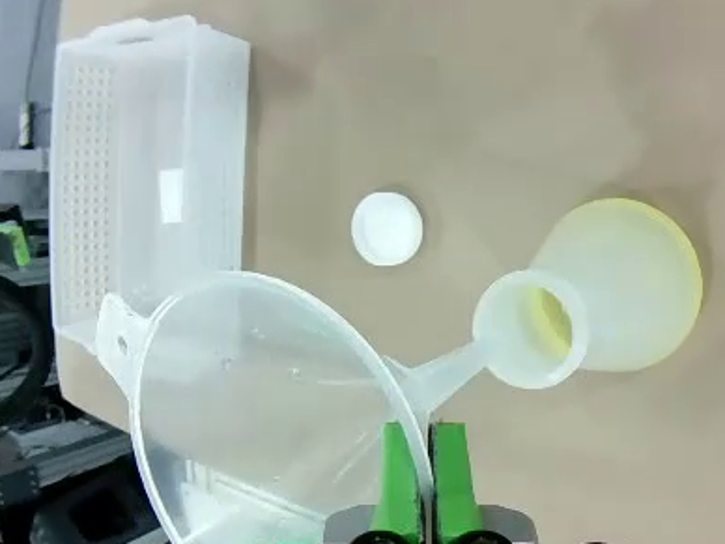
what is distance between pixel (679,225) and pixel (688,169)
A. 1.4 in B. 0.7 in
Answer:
A
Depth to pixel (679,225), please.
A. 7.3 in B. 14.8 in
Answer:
B
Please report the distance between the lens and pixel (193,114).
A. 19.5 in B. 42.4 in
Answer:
A
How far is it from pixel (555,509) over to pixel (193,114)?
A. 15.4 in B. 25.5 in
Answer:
A
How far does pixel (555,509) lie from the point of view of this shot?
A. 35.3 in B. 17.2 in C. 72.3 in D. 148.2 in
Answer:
B
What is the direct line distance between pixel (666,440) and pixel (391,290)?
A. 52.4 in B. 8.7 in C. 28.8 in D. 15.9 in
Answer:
B
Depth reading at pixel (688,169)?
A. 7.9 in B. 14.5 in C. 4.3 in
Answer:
B
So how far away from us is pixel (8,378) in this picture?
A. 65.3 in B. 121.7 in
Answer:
A
